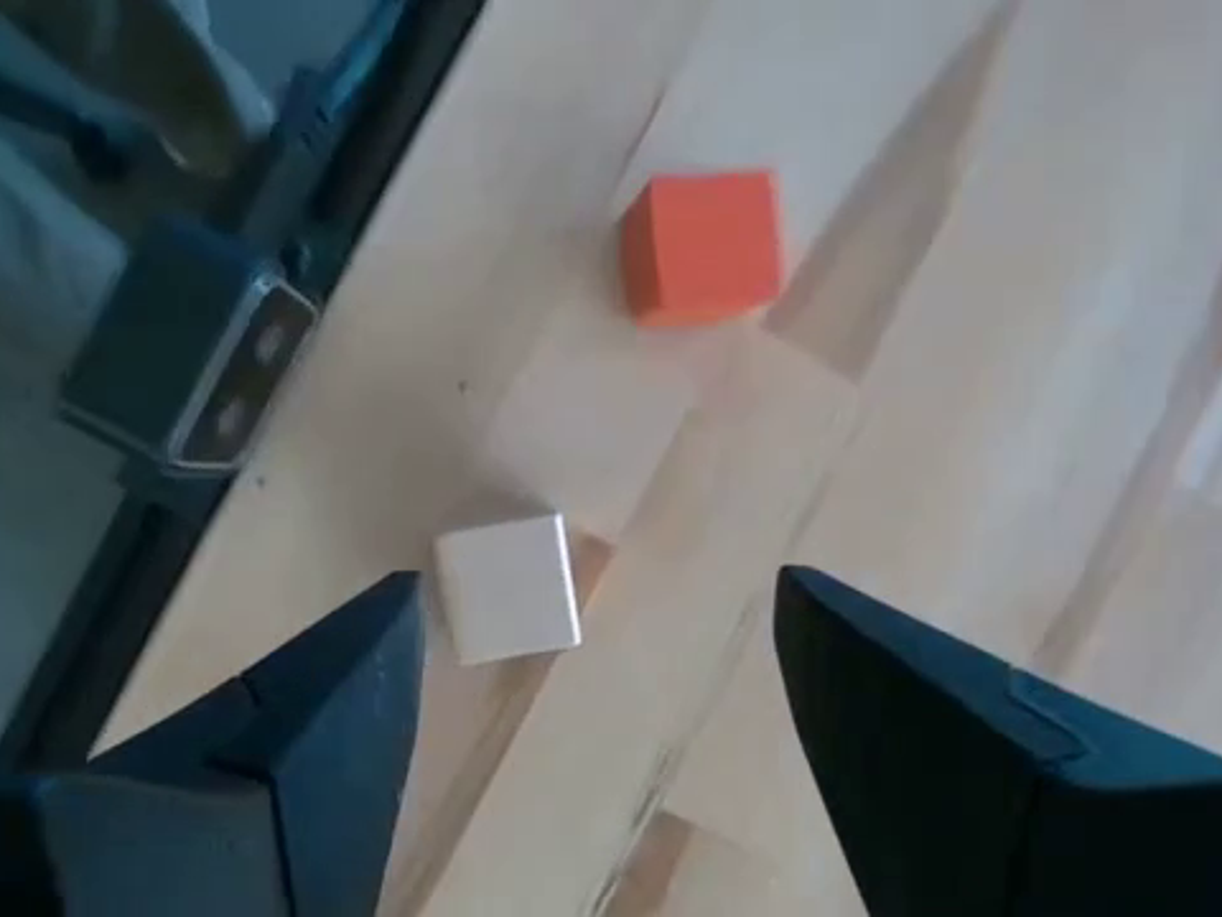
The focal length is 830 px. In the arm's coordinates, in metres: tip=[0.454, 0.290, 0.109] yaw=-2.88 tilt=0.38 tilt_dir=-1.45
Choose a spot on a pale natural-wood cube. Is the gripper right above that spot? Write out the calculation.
Pale natural-wood cube: pixel (500, 561)
Going straight down, the gripper lands at: (554, 548)
Offset right in the picture ≈ -0.012 m
Offset up in the picture ≈ -0.004 m
Picture right, in the arm's axes = (cos(yaw), sin(yaw)) = (cos(-2.88), sin(-2.88)) = (-0.966, -0.259)
Picture up, in the arm's axes = (-sin(yaw), cos(yaw)) = (0.259, -0.966)
Move = offset right × picture right + offset up × picture up = -0.012 × (-0.966, -0.259) + (-0.004) × (0.259, -0.966) = (0.011, 0.007) m
New position = tip + move = (0.454, 0.290) + (0.011, 0.007) = (0.465, 0.297) m
Distance to move = √(0.011² + 0.007²) = 0.013 m
Lined up (within 0.02 m)? 0.013 < 0.02, so yes
